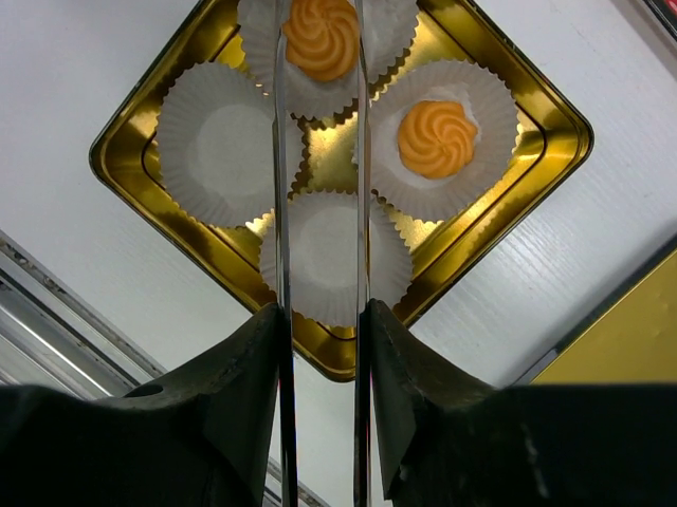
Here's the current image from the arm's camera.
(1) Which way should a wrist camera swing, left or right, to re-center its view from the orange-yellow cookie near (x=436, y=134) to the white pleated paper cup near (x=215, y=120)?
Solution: Left
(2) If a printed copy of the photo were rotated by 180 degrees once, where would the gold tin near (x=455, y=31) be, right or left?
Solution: Left
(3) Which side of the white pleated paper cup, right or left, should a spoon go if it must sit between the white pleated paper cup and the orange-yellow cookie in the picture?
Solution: Right
